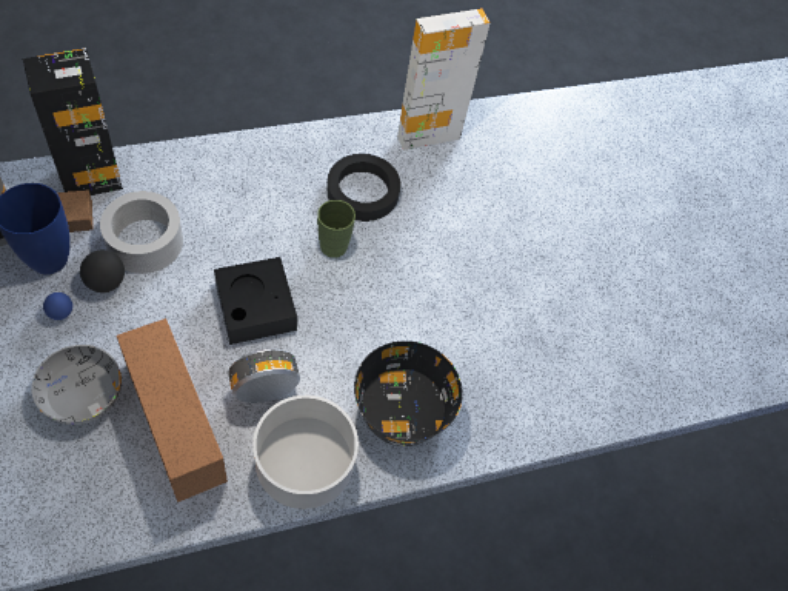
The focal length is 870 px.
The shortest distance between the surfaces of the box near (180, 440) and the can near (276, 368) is 42 millimetres.
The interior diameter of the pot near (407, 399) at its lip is 134 millimetres.
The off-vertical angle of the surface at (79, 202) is 90°.
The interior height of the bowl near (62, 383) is 24 millimetres.
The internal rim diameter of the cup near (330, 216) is 47 millimetres.
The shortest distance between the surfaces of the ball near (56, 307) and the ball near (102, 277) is 25 millimetres.
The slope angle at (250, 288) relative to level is 0°.
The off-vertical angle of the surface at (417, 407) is 90°.
